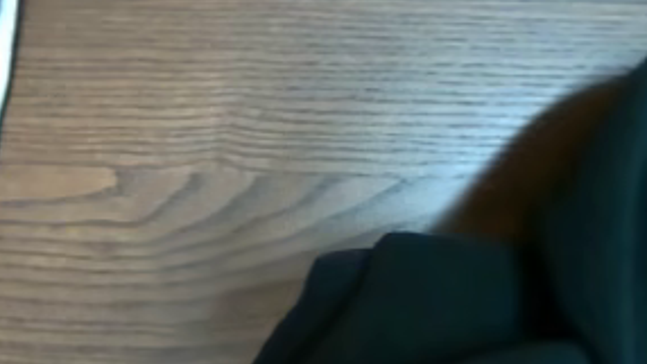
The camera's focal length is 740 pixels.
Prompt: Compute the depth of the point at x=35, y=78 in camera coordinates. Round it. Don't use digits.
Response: thirty-four centimetres

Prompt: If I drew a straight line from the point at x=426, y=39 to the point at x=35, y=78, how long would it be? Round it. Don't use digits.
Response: eighteen centimetres

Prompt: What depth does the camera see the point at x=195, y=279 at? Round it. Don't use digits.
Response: thirty-three centimetres

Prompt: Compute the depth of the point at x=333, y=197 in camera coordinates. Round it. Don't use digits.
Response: thirty-three centimetres

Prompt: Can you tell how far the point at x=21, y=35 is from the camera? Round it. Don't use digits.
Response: thirty-five centimetres

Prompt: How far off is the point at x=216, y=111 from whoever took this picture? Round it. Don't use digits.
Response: thirty-four centimetres

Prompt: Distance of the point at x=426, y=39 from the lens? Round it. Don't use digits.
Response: thirty-four centimetres

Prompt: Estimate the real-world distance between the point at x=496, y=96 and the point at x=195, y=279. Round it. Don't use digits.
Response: sixteen centimetres

